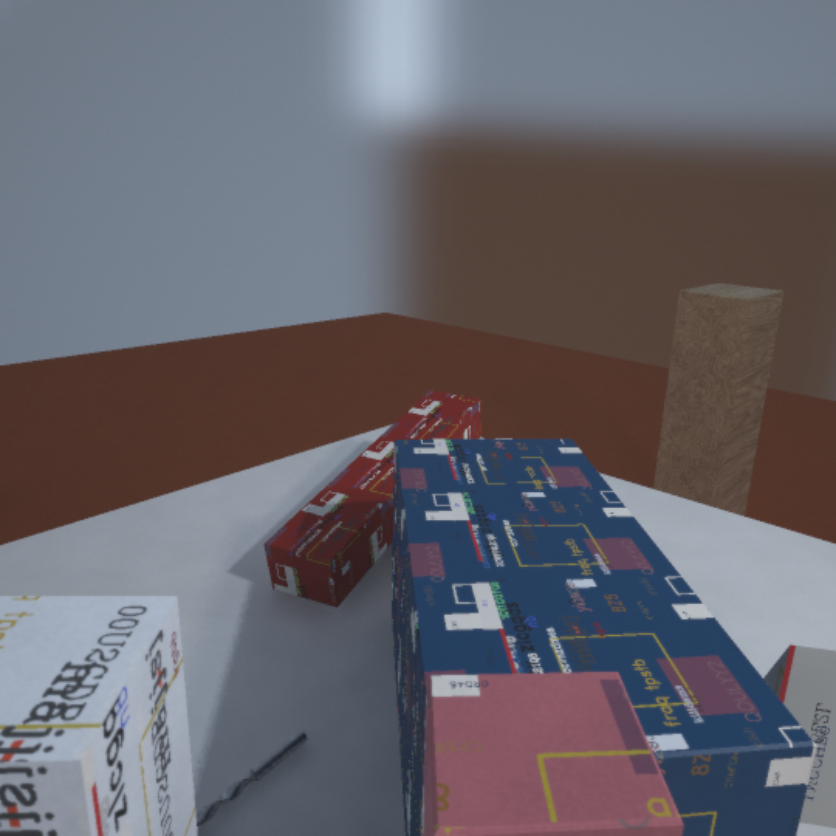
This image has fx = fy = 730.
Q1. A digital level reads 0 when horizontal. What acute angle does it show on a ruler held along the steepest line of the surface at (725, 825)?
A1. 90 degrees

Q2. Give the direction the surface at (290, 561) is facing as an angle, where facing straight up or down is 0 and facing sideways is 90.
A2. 79 degrees

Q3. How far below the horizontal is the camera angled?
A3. 18 degrees

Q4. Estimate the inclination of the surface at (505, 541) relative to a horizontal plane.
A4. 0 degrees

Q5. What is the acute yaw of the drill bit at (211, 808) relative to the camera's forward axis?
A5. 36 degrees

